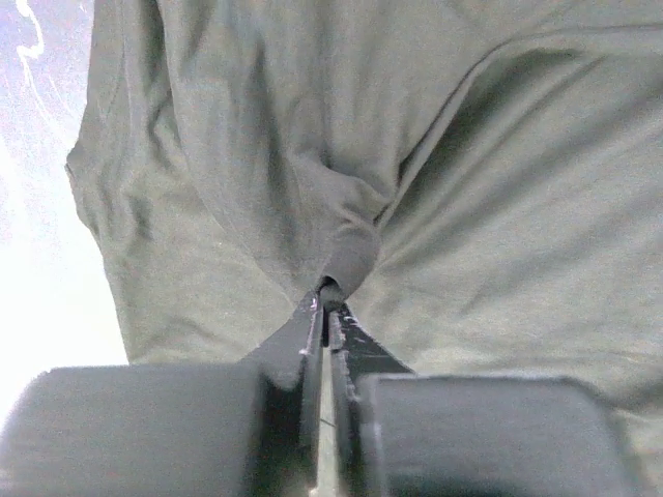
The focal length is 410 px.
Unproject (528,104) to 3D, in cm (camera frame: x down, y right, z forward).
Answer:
(-5.9, 7.8, 16.0)

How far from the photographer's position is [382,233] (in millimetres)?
180

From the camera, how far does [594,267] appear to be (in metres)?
0.168

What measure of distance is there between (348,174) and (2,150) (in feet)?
0.754

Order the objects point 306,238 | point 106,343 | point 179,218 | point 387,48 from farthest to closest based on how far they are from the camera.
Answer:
point 106,343 → point 179,218 → point 306,238 → point 387,48

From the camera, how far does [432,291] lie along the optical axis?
0.182 meters

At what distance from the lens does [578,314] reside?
0.565ft

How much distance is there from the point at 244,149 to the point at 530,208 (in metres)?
0.127

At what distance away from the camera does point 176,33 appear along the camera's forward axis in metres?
0.183

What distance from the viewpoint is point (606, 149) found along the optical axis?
159mm

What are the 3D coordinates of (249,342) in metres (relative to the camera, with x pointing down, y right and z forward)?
(0.056, -0.053, 0.253)

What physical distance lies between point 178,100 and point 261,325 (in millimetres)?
132

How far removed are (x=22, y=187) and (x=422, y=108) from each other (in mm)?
256

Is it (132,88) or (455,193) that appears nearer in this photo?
(455,193)

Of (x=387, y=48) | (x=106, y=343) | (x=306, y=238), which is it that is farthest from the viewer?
(x=106, y=343)

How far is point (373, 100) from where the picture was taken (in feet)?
0.538

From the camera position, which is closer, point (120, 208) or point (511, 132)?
point (511, 132)

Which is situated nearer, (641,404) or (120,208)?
(641,404)

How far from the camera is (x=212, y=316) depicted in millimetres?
253

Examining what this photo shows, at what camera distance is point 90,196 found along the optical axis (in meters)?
0.236

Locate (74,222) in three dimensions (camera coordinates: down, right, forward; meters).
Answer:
(-0.019, -0.166, 0.256)

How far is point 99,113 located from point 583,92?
9.33 inches

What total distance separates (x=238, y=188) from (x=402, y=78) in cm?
8.5
